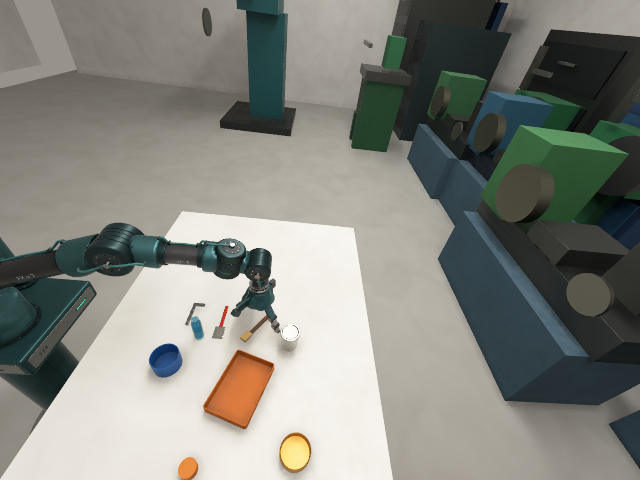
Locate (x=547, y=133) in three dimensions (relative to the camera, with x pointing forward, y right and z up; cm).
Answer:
(177.8, 145.2, 68.0)

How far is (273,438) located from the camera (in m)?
0.735

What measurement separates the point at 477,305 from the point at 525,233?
0.590 meters

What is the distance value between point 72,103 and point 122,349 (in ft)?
18.784

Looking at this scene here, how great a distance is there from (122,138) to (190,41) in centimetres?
323.4

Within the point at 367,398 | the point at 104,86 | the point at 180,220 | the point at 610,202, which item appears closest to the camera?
the point at 367,398

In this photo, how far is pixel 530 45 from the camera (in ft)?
15.864

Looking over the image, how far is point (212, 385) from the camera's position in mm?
816

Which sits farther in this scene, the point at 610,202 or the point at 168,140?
the point at 168,140

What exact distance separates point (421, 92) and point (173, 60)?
5.119 meters

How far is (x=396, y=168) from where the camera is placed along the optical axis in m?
4.164

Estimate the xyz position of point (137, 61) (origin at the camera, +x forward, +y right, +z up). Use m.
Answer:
(5.893, -3.861, 3.777)

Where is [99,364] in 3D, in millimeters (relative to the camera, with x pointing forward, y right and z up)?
(823, -652, -368)

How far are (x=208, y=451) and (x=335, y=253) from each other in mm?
859

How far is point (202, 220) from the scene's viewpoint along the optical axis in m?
1.398

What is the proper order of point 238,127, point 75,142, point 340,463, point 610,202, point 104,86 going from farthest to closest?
point 104,86, point 238,127, point 75,142, point 610,202, point 340,463

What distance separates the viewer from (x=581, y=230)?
5.453 ft

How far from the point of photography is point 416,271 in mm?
2480

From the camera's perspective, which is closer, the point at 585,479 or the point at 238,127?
the point at 585,479

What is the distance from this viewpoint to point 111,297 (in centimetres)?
190.8

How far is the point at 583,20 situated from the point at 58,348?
21.284 ft

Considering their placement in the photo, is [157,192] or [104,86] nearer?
[157,192]

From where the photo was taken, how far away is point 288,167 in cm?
375.5
